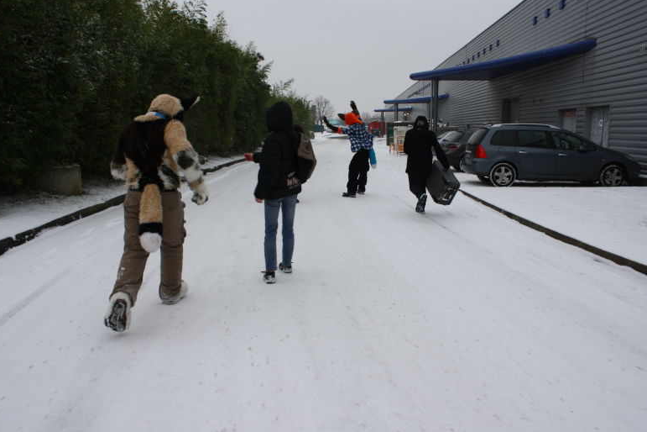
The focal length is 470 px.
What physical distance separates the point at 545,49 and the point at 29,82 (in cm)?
1684

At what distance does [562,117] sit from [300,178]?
635 inches

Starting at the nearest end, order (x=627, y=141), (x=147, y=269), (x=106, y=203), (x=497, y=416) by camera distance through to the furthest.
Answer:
(x=497, y=416) → (x=147, y=269) → (x=106, y=203) → (x=627, y=141)

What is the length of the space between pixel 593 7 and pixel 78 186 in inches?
620

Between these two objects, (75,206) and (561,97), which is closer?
(75,206)

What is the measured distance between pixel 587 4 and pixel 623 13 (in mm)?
2270

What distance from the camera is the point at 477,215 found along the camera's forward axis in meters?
8.78

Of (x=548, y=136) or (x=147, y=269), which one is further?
(x=548, y=136)

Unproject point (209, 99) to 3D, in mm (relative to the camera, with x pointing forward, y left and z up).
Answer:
(18726, 4504, 4590)

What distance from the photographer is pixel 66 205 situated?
29.0 ft

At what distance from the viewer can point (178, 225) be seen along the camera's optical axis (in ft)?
13.9

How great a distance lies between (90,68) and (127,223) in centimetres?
658

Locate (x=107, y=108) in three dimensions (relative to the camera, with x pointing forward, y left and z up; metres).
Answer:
(10.51, 4.77, 2.39)

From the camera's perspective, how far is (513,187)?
1231 cm

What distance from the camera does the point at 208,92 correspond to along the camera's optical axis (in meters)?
18.7

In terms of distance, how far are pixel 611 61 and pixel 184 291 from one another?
14942 mm

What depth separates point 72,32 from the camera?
8.33 metres

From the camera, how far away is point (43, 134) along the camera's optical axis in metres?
8.04

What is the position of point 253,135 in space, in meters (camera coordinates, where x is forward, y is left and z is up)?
(27.33, 4.06, 4.62)

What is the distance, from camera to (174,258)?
4298mm

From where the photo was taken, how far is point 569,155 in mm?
12070

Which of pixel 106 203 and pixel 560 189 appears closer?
pixel 106 203

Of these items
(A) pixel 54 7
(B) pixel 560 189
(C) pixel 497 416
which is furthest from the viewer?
(B) pixel 560 189
